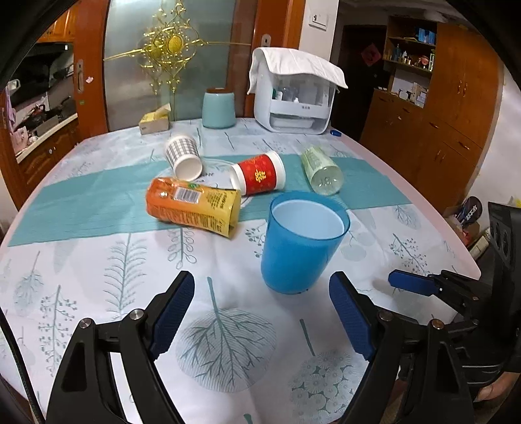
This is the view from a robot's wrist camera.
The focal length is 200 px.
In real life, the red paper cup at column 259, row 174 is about nine centimetres long.
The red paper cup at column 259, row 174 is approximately six centimetres in width.
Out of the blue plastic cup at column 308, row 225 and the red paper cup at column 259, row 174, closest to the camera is the blue plastic cup.
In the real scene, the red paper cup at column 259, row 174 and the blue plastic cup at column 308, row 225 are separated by seventeen centimetres, point to point.
